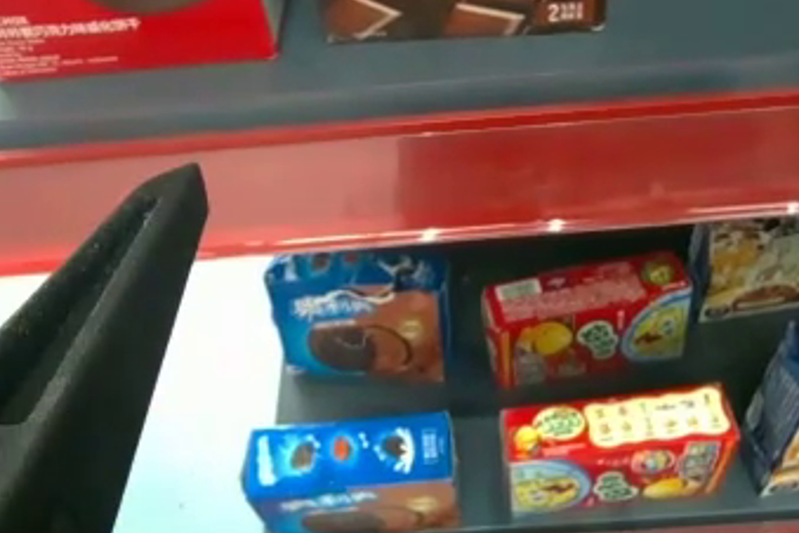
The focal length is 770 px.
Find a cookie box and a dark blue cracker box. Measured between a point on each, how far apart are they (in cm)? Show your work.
Cookie box: pixel (618, 449), depth ≈ 47.0 cm
Dark blue cracker box: pixel (345, 479), depth ≈ 46.4 cm
Offset in the image plane ≈ 16.7 cm
Depth offset = 47.0 - 46.4 = 0.6 cm
Total distance = sqrt(offset in the image plane^2 + depth offset^2) = sqrt(16.7^2 + 0.6^2) = 16.7 cm
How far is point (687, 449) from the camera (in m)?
0.473
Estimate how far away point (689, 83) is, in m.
0.223
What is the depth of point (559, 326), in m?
0.535
